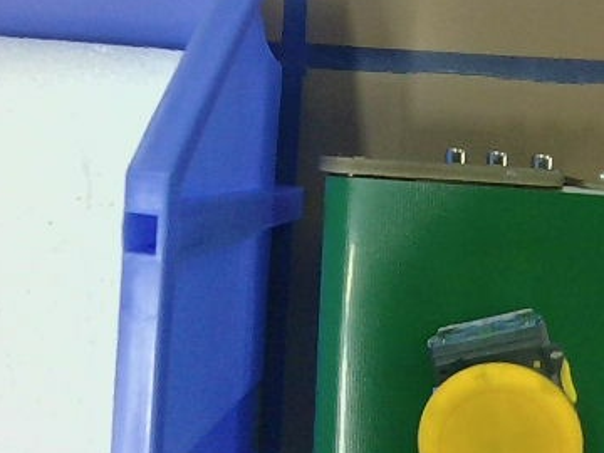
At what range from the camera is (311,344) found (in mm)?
335

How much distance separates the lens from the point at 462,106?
0.314 m

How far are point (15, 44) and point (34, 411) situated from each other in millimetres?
150

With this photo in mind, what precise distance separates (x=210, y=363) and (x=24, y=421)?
118mm

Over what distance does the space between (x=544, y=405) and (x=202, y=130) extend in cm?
12.3

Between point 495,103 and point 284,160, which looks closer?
point 495,103

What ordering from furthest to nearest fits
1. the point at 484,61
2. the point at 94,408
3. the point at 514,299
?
the point at 94,408 → the point at 484,61 → the point at 514,299

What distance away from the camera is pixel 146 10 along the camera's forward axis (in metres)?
0.291

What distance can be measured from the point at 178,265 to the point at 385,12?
15.5 centimetres

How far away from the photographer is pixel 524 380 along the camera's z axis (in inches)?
8.56

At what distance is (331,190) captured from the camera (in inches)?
10.19

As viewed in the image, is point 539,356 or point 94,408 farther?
point 94,408

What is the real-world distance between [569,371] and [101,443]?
0.193 m

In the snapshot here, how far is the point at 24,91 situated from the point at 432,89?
165mm

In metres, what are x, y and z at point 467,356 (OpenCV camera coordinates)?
(0.052, 0.041, 0.243)

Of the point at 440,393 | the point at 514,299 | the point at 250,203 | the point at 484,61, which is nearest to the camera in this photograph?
the point at 440,393

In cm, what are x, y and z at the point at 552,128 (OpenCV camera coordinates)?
(10.2, -4.0, 30.6)

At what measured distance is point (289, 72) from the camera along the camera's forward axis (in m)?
0.331

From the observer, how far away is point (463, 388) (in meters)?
0.222

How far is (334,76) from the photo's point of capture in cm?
32.6

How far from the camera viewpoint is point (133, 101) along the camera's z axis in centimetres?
31.6

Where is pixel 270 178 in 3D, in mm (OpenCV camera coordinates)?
(-13, -20, 324)

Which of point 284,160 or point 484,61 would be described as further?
point 284,160
